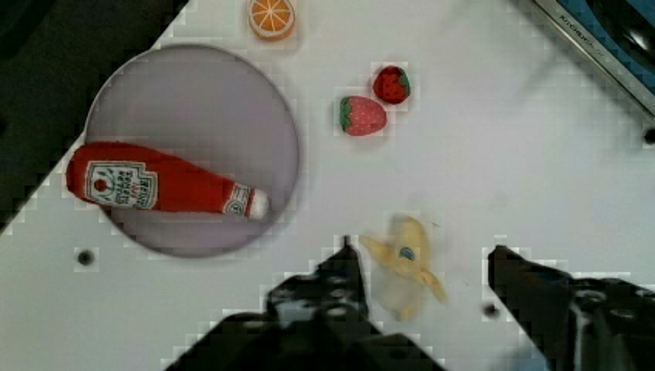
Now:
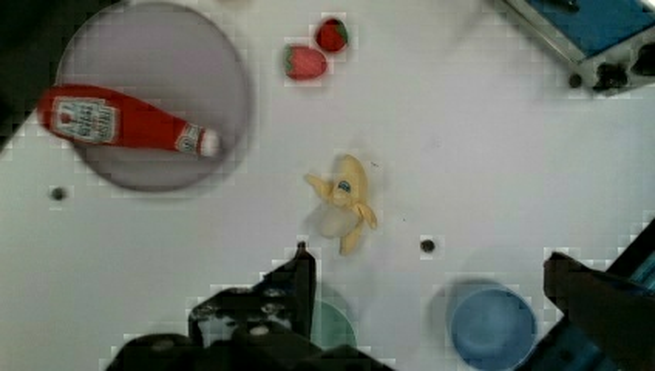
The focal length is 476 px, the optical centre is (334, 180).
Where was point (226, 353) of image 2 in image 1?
on the gripper
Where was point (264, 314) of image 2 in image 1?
on the gripper
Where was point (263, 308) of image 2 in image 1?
on the gripper
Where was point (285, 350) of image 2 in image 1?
on the gripper
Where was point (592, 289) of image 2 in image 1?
on the gripper
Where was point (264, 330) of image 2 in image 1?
on the gripper
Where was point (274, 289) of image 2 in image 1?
on the gripper
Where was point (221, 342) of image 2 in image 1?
on the gripper
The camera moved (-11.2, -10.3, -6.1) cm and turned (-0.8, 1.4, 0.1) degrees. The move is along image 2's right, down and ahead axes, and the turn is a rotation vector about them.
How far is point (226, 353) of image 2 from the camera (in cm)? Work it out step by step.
Same point in image 1: it moves with the camera, so can't triangulate
Estimated depth ≈ 10.1 cm
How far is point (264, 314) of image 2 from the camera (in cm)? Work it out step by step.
Same point in image 1: it moves with the camera, so can't triangulate
Estimated depth ≈ 11.0 cm
